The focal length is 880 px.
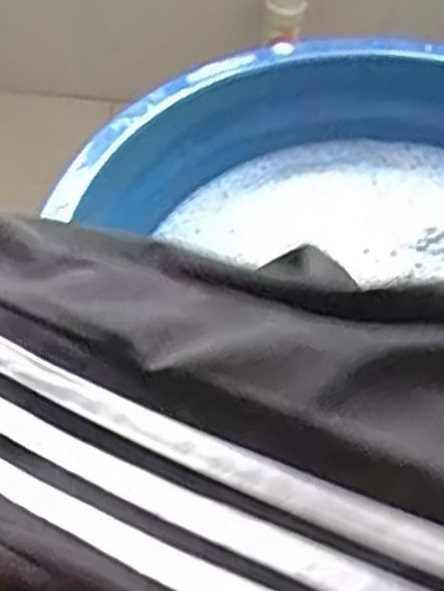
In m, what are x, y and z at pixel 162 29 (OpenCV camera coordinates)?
(-0.077, -0.331, 1.191)

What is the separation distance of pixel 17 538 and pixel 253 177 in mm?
470

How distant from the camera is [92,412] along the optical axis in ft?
0.959

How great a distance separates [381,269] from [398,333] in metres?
0.371

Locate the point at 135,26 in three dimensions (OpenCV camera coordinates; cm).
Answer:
(-11.2, -33.8, 120.5)

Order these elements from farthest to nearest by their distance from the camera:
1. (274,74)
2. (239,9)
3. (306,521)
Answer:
(239,9) > (274,74) > (306,521)

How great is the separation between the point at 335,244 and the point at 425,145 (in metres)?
0.120

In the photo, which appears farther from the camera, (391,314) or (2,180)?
(2,180)

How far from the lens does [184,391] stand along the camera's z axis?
0.946ft

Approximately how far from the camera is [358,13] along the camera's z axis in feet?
3.660

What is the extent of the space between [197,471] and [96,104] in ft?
3.351

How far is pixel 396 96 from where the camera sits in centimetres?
71.0

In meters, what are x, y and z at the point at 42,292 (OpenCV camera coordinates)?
(-0.062, 0.000, 0.308)

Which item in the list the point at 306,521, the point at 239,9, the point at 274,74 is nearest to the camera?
the point at 306,521

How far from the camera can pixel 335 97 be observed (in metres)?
0.701

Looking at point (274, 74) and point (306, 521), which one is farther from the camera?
point (274, 74)

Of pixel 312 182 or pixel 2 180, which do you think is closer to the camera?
pixel 312 182

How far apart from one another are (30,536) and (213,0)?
0.950 meters

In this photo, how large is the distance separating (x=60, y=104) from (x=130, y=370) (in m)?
1.013

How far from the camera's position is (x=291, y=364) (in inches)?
11.21

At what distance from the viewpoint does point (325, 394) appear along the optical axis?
0.278 meters

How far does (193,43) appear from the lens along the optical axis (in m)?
1.187

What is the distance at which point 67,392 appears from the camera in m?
0.294
